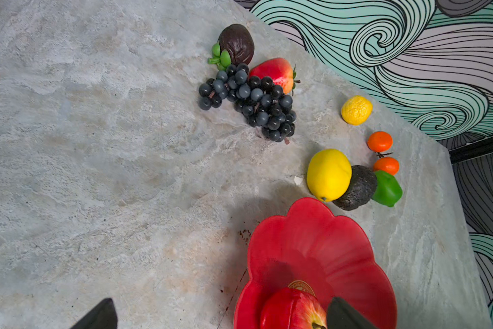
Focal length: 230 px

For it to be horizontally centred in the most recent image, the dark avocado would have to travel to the left.
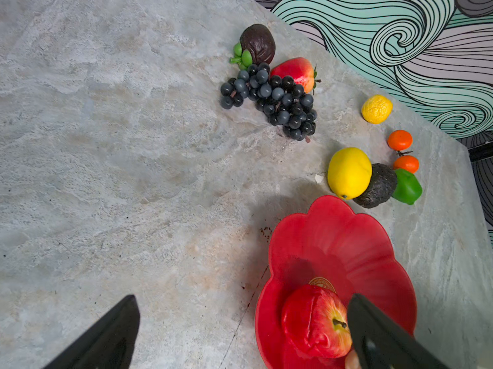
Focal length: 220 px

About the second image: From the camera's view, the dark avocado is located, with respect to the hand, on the right.
